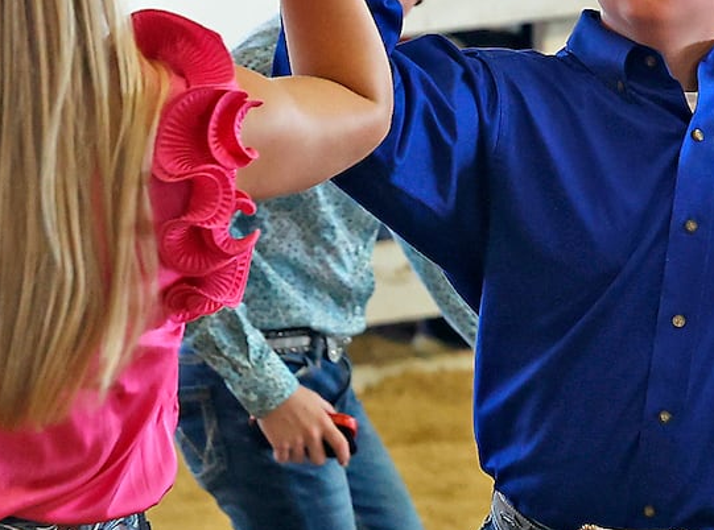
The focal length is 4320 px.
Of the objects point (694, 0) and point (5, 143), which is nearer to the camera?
point (5, 143)

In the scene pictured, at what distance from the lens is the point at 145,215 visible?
3771mm

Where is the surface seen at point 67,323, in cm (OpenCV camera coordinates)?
(-25, 5, 368)

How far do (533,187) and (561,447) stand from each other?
0.28 metres

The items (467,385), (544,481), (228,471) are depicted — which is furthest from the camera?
(467,385)

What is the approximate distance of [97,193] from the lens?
3740mm

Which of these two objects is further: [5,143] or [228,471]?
[228,471]

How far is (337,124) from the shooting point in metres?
3.97

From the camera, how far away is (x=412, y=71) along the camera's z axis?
4.33m

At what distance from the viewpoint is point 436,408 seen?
1351 centimetres

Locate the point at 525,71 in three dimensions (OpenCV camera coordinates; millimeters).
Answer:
(178, -203, 4544)

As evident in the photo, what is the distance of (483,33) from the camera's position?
1473cm

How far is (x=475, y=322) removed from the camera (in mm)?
6206

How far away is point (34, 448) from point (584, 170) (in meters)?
0.89

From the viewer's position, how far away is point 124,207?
3.73 metres

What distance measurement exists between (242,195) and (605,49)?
82 cm

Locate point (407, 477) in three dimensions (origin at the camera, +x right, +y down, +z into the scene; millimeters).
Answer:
(140, 596, 12073)

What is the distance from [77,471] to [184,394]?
257 cm

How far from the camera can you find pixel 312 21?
4006mm

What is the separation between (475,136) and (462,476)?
774cm

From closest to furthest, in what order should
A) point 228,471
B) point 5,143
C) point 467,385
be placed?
point 5,143
point 228,471
point 467,385

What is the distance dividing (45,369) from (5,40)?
282 mm

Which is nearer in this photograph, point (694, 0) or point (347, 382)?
point (694, 0)
